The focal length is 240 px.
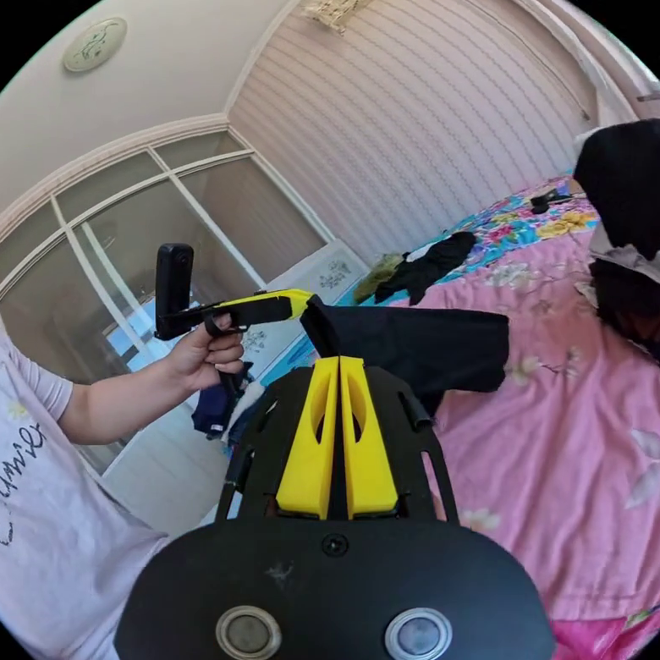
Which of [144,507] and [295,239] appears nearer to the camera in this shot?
[144,507]

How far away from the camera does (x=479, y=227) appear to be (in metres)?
1.233

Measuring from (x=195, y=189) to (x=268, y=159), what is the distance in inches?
38.18

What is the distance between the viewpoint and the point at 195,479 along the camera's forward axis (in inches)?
51.37

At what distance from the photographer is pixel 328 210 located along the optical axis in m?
2.424

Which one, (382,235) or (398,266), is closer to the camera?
(398,266)

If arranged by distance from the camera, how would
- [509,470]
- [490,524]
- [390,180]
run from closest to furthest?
1. [490,524]
2. [509,470]
3. [390,180]

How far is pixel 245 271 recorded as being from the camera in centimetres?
194.5

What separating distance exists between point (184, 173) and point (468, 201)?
2550 millimetres

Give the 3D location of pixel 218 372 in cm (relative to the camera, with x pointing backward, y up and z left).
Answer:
(-28.6, -5.3, 14.5)

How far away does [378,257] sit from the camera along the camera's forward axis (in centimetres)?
241.4

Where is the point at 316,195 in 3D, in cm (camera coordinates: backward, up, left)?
(-238.7, 146.7, 14.2)

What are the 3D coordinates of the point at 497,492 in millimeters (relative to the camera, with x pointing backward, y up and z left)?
(-195, -184, -200)

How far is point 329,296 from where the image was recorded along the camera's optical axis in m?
2.146

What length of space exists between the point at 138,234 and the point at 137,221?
0.477ft

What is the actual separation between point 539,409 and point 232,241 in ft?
7.613

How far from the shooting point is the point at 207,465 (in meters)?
1.390

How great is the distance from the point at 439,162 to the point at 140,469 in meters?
3.172

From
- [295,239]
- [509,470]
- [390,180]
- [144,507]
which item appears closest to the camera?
[509,470]

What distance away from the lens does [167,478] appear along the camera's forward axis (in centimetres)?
120.2

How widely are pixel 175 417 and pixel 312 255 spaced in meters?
1.810

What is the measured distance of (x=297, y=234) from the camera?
2.444 meters

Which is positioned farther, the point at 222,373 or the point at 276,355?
the point at 276,355
